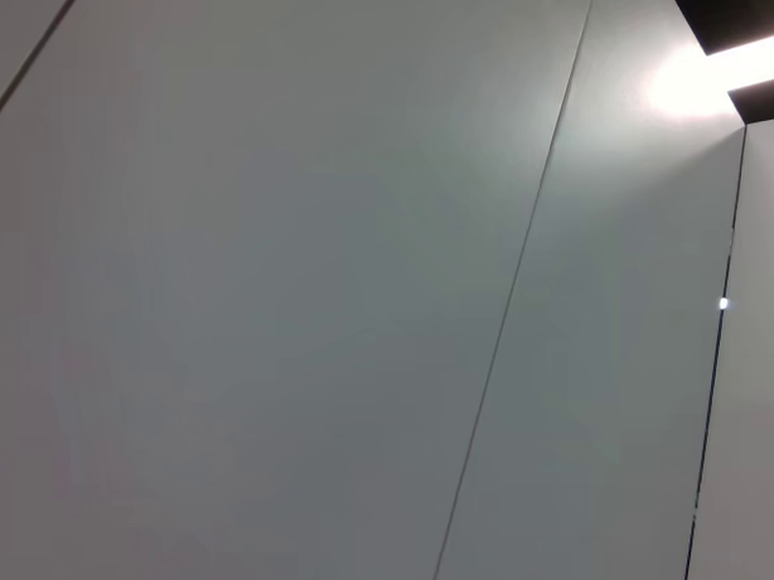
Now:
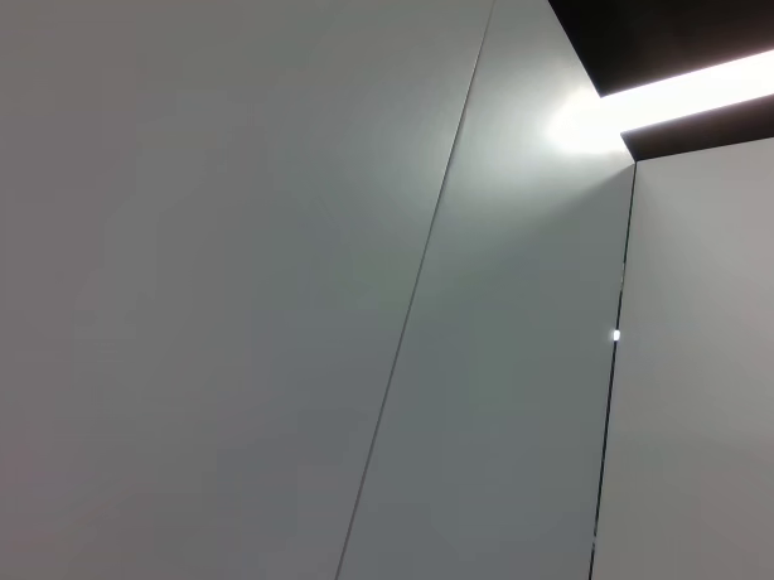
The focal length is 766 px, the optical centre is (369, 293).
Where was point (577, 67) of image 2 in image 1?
[683, 24]
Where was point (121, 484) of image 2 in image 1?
[263, 432]
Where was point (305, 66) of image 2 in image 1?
[417, 45]
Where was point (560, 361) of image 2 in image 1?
[664, 328]
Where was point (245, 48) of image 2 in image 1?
[362, 32]
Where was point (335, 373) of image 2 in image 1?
[446, 337]
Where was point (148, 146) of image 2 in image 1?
[279, 130]
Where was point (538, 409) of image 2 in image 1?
[641, 374]
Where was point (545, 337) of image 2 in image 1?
[648, 304]
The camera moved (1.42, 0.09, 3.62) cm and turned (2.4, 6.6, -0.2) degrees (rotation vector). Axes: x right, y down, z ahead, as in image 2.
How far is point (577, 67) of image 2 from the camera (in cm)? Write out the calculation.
In image 1: (683, 24)
Lens distortion: small
Corrected for the turn = (683, 24) rotated by (-2.4, -6.6, 0.2) degrees = (582, 70)
Shift in x = 582 - 577 = 5 px, too small to triangulate
Depth: about 96.9 cm
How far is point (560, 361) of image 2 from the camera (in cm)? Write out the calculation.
In image 1: (664, 328)
Lens distortion: small
Corrected for the turn = (664, 328) rotated by (-2.4, -6.6, 0.2) degrees = (567, 359)
Shift in x = 567 - 560 = 7 px, too small to triangulate
Depth: about 83.8 cm
